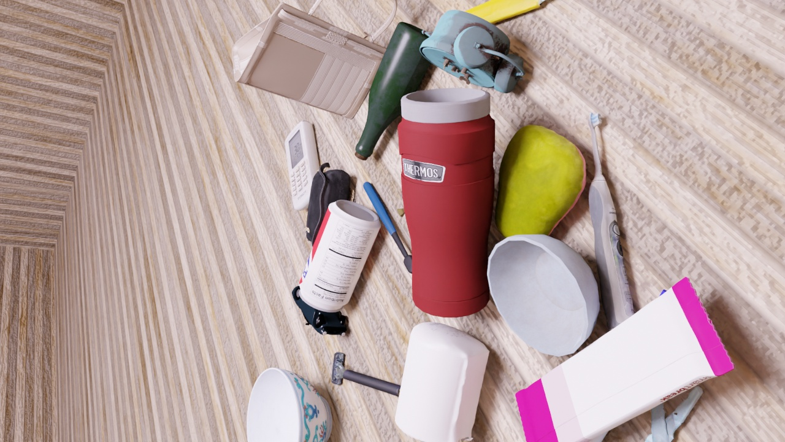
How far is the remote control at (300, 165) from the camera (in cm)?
87.3
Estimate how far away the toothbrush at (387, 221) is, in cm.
69.1
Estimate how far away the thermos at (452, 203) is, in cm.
52.6
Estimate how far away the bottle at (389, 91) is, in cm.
69.4
